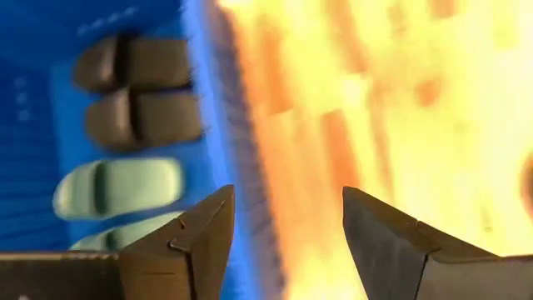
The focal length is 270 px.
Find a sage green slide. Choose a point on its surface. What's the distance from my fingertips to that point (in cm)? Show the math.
Where the fingertips would meet: pixel (293, 199), depth ≈ 11.0 cm
Sage green slide: pixel (113, 187), depth ≈ 47.0 cm
Ahead = object depth − fingertip depth = 47.0 − 11.0 = 36.0 cm
Right of the fingertips ≈ -28.2 cm
Down from the fingertips ≈ 4.3 cm
Straight-line distance = √(ahead² + right² + down²) = √(36.0² + (-28.2)² + 4.3²) = 45.9 cm
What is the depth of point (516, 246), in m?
0.33
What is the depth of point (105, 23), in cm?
45.4
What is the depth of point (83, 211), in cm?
45.3
